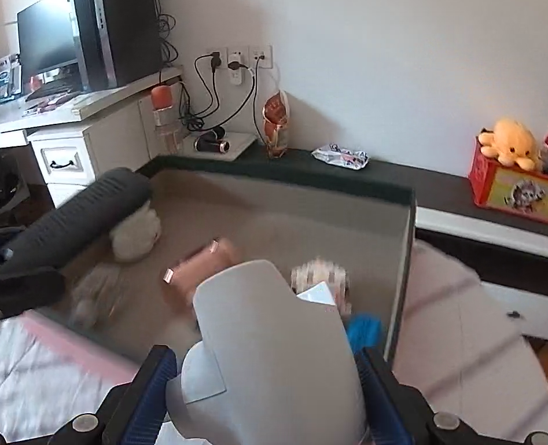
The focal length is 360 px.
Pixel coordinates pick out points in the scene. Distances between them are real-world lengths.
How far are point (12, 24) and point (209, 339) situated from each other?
2289 millimetres

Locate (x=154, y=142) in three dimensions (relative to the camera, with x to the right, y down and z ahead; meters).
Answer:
(-0.412, -0.286, 1.179)

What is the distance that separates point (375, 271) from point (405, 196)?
0.247ft

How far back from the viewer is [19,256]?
0.443 feet

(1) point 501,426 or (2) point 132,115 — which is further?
(2) point 132,115

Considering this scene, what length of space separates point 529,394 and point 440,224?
76.5 cm

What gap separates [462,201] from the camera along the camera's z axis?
99.3cm

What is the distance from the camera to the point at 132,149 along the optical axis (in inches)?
43.59

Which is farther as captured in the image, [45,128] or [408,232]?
[45,128]

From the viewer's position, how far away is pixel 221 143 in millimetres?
1184

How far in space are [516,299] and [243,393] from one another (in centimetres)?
110.4

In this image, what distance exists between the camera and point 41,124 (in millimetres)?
922

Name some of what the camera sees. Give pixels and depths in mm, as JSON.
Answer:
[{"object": "pale pink-and-white cover", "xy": [10, 388], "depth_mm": 197}]

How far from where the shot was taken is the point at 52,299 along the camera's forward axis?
0.133 m

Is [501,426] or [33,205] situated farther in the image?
[33,205]

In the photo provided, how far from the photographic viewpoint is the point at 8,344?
0.232m

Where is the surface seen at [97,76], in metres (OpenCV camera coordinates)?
(-0.577, -0.505, 1.016)

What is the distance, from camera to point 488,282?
34.69 inches
